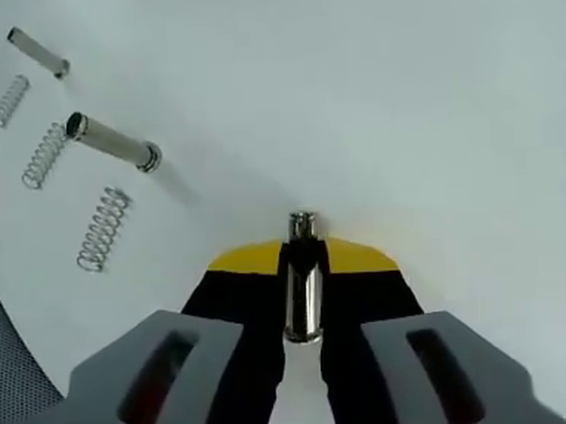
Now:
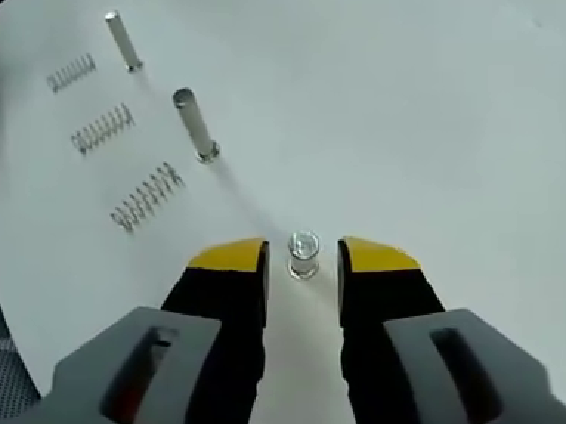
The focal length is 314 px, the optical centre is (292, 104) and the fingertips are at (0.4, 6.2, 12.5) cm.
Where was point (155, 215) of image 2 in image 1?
[117, 245]
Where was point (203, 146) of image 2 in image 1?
[139, 158]
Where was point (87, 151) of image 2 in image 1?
[42, 184]
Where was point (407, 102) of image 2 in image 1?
[385, 23]
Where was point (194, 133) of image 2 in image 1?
[121, 152]
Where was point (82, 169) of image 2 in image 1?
[43, 207]
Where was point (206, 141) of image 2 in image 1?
[139, 151]
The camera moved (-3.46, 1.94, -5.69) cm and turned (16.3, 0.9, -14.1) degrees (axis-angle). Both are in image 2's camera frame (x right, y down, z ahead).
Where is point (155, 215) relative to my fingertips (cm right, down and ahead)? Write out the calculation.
In image 1: (117, 245)
Lens distortion: too large to triangulate
Depth by eye ~ 17.2 cm
Right of the camera ~ -8.5 cm
Down from the camera ~ 6.8 cm
From the fingertips = (right, down, depth) - fingertips = (-8.5, 6.8, 17.2) - (0.4, 6.2, 12.5) = (-8.9, 0.6, 4.7) cm
Would closing now pinch that exact spot? no
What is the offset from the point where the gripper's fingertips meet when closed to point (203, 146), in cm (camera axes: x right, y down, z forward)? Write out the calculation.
In image 1: (139, 158)
Lens distortion: too large to triangulate
Depth by eye ~ 18.7 cm
Right of the camera ~ -5.5 cm
Down from the camera ~ 2.6 cm
From the fingertips = (right, down, depth) - fingertips = (-5.5, 2.6, 18.7) - (0.4, 6.2, 12.5) = (-5.9, -3.6, 6.2) cm
Would closing now pinch that exact spot? no
